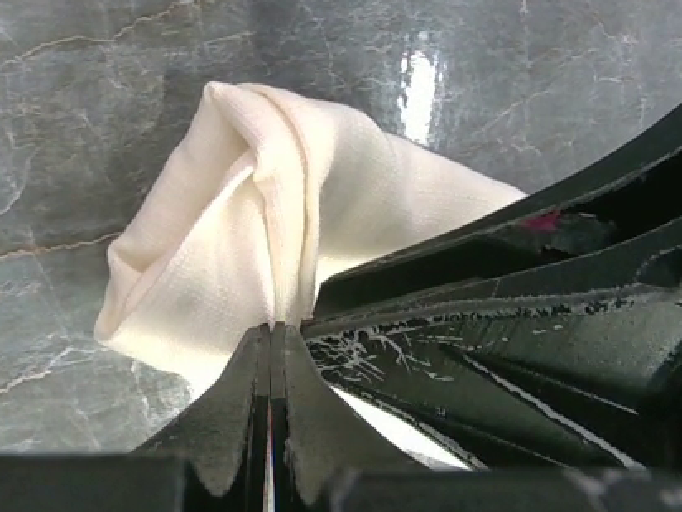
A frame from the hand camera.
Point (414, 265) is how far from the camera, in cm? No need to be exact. 16 cm
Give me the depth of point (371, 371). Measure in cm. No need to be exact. 14 cm
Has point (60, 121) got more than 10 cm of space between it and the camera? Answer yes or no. yes
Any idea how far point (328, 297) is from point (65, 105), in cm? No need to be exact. 8 cm
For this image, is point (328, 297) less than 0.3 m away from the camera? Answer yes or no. yes
